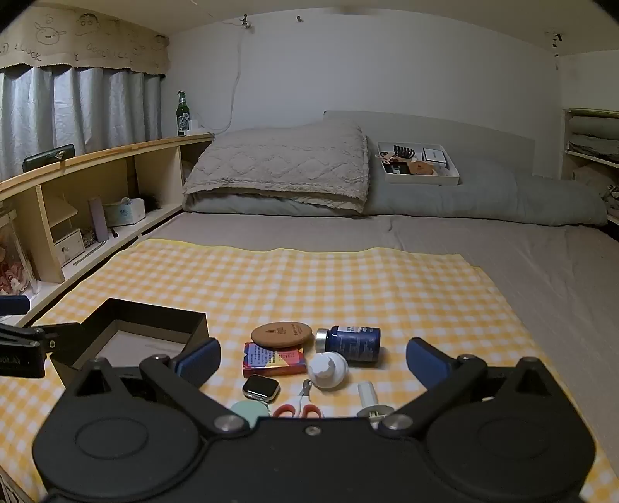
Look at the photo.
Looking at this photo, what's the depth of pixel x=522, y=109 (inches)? 42.1 inches
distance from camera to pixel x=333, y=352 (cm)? 39.5 centimeters
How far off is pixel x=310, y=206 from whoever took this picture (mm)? 1060 millimeters
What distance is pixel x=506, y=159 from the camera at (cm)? 119.7 centimeters
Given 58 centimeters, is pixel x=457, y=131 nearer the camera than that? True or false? False
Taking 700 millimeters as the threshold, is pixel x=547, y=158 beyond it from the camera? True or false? True
